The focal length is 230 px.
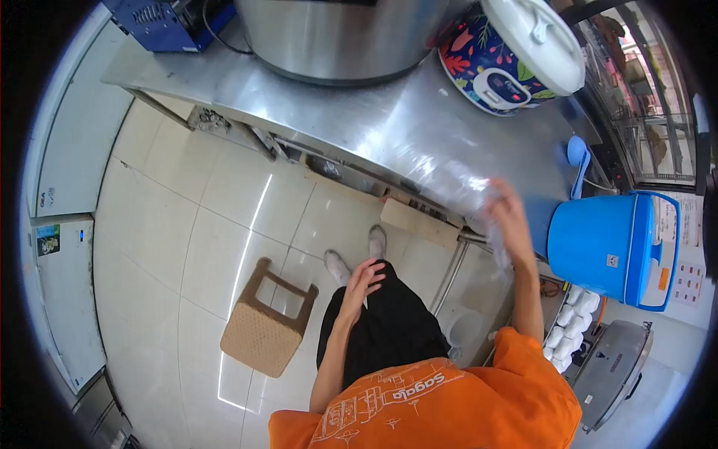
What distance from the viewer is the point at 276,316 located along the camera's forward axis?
0.76 metres

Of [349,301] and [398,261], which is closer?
[349,301]

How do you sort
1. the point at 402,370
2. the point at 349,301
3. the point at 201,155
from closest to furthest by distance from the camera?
the point at 402,370 → the point at 349,301 → the point at 201,155

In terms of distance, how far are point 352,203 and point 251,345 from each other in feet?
2.93

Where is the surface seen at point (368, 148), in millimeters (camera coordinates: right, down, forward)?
(-8, -132, 375)

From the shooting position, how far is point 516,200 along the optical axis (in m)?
0.28

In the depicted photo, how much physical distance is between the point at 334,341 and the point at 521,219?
376mm

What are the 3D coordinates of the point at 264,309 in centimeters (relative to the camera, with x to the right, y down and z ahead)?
(-40.2, 30.9, 74.4)

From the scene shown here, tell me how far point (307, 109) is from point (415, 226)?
0.67m

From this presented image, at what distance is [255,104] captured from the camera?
31.1cm

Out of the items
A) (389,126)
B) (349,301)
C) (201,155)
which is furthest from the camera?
(201,155)

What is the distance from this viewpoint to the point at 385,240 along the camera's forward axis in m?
1.23

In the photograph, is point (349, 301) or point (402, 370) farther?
point (349, 301)

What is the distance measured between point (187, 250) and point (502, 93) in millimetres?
1558

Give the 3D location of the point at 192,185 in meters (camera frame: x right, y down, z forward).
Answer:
(-1.023, -0.225, 0.988)

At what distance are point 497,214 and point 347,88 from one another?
32.1 cm

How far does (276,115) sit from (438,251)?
1086 millimetres

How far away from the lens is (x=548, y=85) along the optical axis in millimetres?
236

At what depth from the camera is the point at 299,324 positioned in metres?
0.81

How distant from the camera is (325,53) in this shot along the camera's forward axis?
300 millimetres

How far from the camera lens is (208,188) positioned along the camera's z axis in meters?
1.06

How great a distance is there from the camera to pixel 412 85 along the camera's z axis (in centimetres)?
38.1

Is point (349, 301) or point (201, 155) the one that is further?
point (201, 155)
